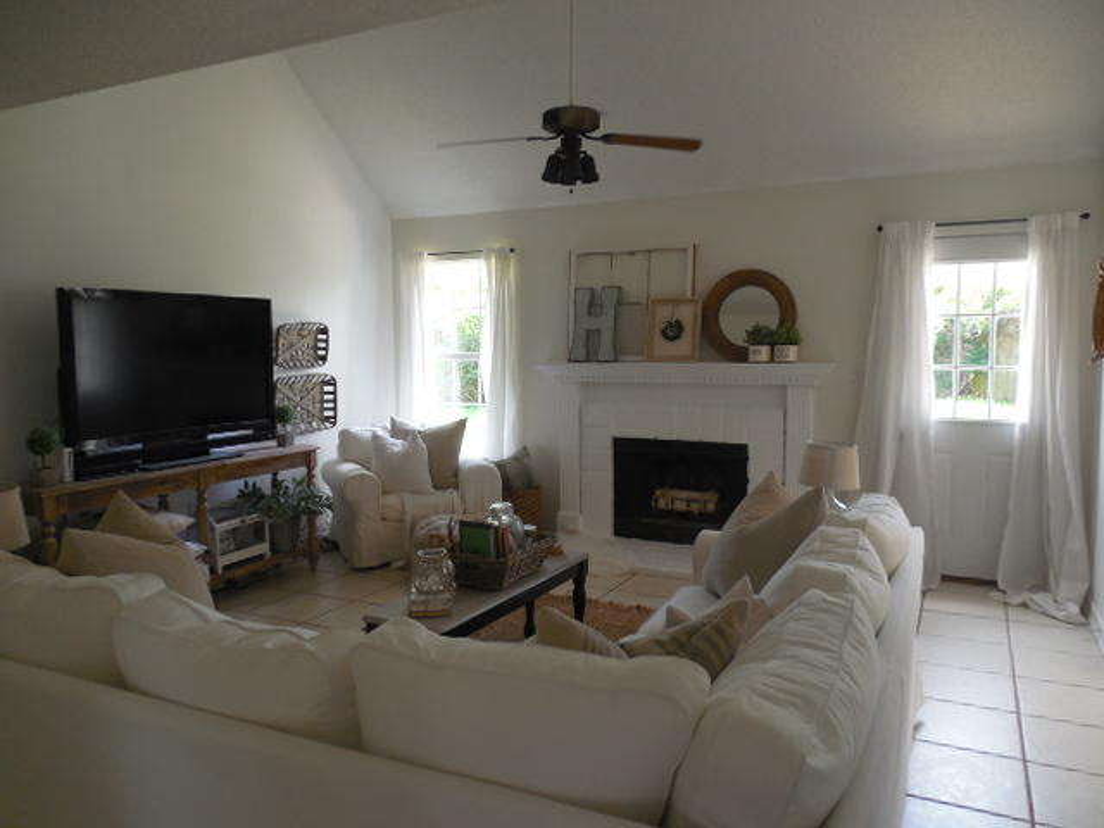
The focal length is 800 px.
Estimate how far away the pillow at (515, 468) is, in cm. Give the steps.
Opposite edges: (520, 447), (532, 488)
Physical span ≈ 32.1 cm
Span in pixels = √((532 - 520)² + (488 - 447)²) = 43 px
Distance from the camera = focal length × physical span / span in pixels = 800 × 32.1 / 43 = 597.2 cm
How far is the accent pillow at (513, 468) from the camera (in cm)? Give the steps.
Opposite edges: (520, 447), (532, 488)
Physical span ≈ 32.1 cm
Span in pixels = √((532 - 520)² + (488 - 447)²) = 43 px
Distance from the camera = focal length × physical span / span in pixels = 800 × 32.1 / 43 = 597.2 cm
